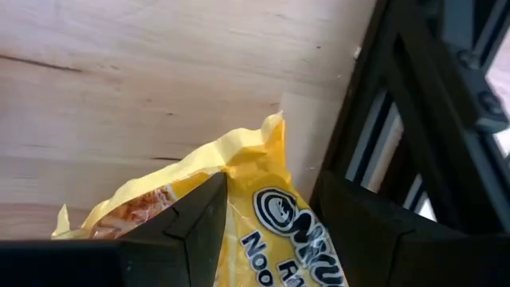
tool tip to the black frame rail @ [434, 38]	9 centimeters
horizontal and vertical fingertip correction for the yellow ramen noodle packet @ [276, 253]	left 0 centimeters, down 2 centimeters
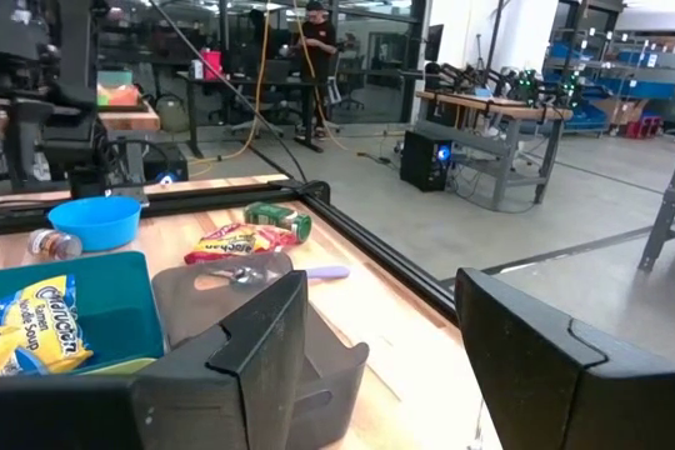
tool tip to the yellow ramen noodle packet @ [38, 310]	39 centimeters
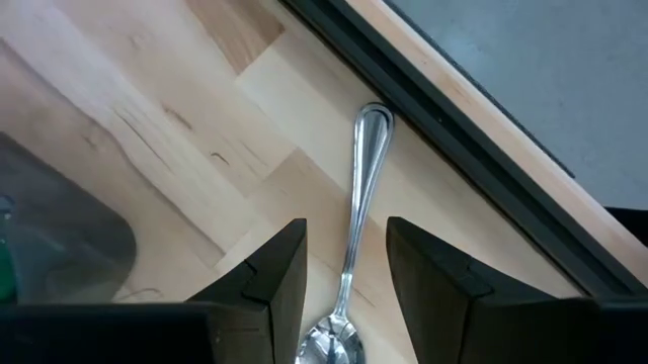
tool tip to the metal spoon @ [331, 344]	10 centimeters
